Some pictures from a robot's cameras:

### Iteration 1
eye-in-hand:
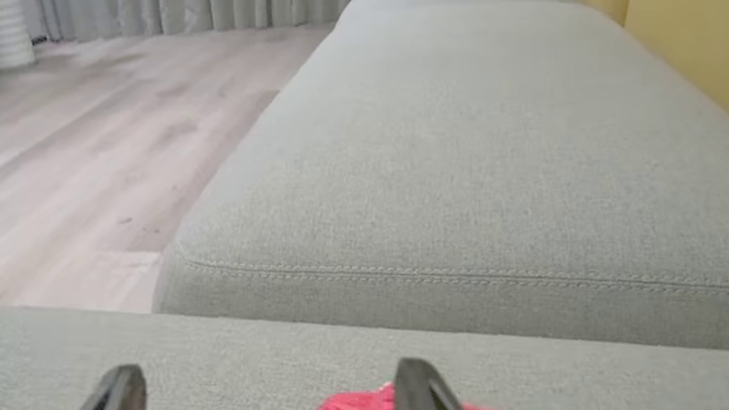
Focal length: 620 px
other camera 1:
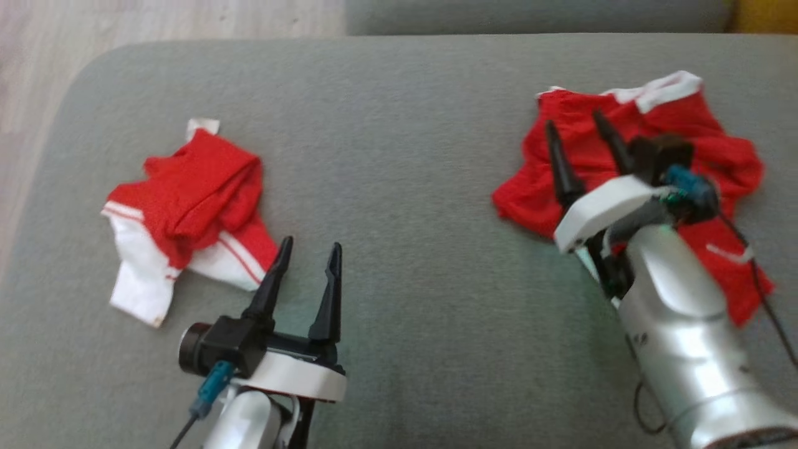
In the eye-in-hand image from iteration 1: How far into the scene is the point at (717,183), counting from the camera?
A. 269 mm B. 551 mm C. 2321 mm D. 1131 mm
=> B

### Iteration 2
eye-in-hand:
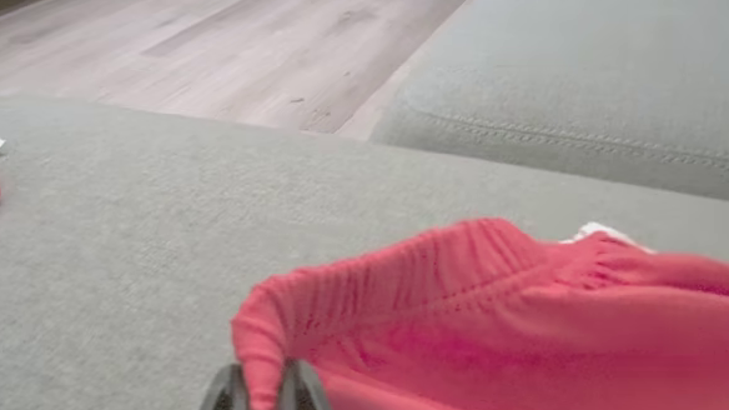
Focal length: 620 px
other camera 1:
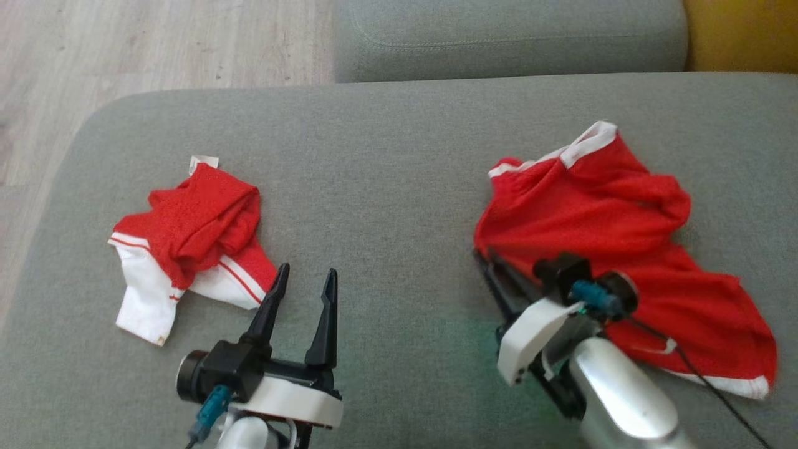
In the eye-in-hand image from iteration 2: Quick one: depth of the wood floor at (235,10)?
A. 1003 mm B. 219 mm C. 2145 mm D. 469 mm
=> C
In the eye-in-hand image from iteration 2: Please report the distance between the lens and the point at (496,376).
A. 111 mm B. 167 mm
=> B
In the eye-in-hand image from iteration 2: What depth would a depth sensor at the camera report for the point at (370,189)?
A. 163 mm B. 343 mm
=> B
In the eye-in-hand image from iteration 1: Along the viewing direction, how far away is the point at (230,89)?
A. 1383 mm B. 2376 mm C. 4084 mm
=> B
